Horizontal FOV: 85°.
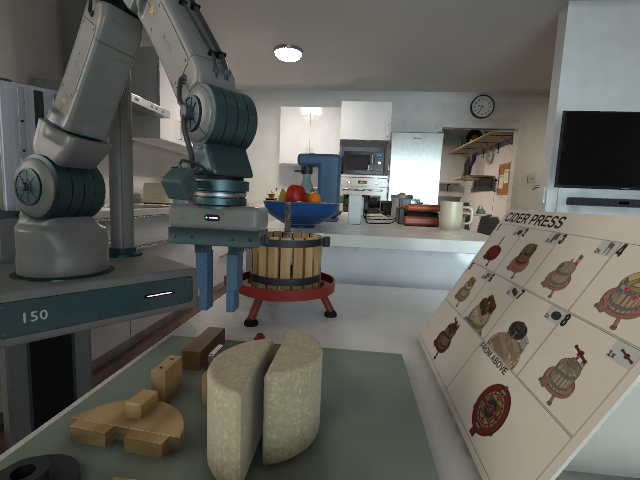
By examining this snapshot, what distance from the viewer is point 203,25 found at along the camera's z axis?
458 millimetres

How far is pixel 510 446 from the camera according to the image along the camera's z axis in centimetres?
33.5

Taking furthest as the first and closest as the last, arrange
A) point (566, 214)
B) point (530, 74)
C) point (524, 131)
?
1. point (524, 131)
2. point (530, 74)
3. point (566, 214)

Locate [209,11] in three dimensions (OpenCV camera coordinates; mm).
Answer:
(-901, -1863, 2867)

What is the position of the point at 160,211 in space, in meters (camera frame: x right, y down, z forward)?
(-1.102, -0.197, 2.429)

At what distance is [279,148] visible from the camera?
4.98 metres

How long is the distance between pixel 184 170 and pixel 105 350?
2093mm

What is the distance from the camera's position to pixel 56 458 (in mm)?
333

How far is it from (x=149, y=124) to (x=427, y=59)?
278.8 centimetres

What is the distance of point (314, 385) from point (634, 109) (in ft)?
10.99

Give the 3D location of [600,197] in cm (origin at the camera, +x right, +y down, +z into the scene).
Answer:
(210.6, -31.9, 264.1)

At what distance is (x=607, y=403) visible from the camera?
0.28 m

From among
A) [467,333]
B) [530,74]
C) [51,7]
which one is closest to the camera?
[467,333]

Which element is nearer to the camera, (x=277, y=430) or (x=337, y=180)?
(x=277, y=430)

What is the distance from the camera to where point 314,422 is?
376 mm

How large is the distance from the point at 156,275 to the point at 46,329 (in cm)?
19.2

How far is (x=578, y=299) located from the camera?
0.37 m

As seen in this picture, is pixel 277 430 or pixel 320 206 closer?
pixel 277 430

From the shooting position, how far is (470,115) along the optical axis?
184.06 inches

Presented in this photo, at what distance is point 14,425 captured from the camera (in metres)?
0.77

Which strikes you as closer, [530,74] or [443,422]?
[443,422]

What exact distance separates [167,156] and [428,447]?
3889mm

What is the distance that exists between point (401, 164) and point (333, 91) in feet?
4.98
